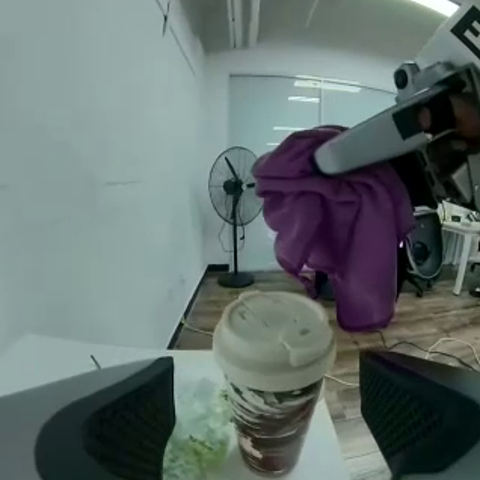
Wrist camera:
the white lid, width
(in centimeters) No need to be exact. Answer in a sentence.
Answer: I'd put it at 8 cm.
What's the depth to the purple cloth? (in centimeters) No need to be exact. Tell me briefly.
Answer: Estimated at 15 cm.
